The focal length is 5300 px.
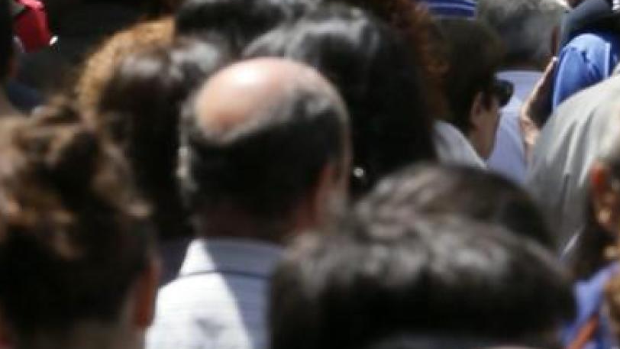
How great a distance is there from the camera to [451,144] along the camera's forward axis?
1188 cm

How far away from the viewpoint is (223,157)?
359 inches

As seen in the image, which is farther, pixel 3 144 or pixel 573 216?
pixel 573 216

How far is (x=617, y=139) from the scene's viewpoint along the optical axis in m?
9.50

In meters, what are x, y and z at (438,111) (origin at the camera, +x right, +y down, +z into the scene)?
(0.29, -0.14, 11.80)

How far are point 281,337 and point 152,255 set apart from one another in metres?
1.41

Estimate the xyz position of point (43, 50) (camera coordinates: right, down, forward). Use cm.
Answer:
(-76, -35, 1504)

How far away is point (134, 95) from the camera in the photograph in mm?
10189

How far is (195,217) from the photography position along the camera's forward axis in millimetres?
9359

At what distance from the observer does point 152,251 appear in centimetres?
812

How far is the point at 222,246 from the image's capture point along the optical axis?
30.0 feet

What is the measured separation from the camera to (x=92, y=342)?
792 cm

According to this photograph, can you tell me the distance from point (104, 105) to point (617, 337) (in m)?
2.48

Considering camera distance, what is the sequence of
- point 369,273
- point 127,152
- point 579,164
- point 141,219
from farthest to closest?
point 579,164 > point 127,152 > point 141,219 > point 369,273

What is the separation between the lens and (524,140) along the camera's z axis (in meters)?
15.6

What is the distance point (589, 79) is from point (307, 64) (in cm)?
520

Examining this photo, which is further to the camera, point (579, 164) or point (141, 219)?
point (579, 164)

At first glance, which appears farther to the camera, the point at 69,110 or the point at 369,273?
the point at 69,110

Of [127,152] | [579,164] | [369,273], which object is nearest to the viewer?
[369,273]

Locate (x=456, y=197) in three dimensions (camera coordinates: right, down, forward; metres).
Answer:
(0.22, 0.03, 7.84)

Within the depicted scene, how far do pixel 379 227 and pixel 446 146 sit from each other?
4.74 metres

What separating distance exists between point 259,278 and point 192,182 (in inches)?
12.0

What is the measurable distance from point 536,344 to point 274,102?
2.62 meters
